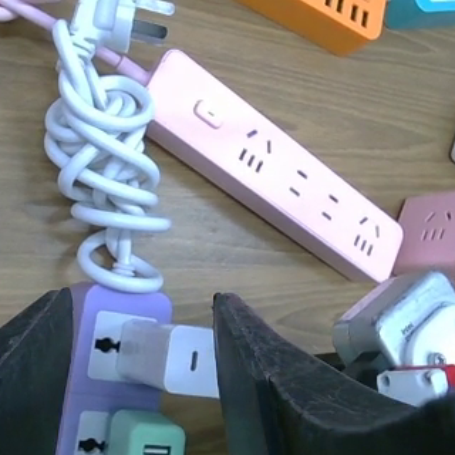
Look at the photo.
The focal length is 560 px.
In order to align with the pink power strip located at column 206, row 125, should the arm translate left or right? right
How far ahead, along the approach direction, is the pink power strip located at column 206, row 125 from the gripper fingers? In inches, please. 6.4
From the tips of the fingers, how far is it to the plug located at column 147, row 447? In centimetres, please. 11.3
